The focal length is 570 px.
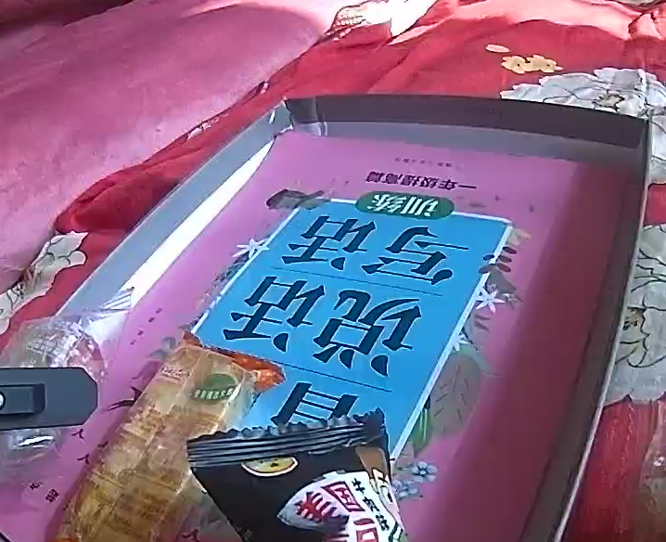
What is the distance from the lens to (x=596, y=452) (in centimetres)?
16.0

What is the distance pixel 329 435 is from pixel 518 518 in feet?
0.234

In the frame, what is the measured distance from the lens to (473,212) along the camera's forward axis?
26.5 centimetres

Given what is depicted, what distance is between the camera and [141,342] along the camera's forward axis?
254mm

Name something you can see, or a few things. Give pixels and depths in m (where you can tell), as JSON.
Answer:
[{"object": "pink quilt", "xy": [137, 54], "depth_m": 0.443}, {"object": "grey shallow box", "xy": [608, 299]}, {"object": "orange snack pack", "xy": [156, 471], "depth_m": 0.166}]

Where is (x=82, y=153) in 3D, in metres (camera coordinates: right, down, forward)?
(-0.179, -0.094, 0.382)

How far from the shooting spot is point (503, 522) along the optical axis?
147 mm

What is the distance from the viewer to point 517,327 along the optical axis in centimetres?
20.2

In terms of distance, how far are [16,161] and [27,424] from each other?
0.275m

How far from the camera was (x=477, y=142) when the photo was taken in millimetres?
305

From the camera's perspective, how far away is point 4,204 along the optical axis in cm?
34.8

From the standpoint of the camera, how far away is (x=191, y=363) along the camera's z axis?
198 mm

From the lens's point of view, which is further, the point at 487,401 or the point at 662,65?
the point at 662,65

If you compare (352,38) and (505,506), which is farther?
(352,38)

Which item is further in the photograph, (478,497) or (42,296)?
(42,296)

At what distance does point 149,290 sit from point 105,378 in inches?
2.27

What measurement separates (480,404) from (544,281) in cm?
6.6

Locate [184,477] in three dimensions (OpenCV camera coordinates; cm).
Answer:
(-4.7, 6.2, 16.3)
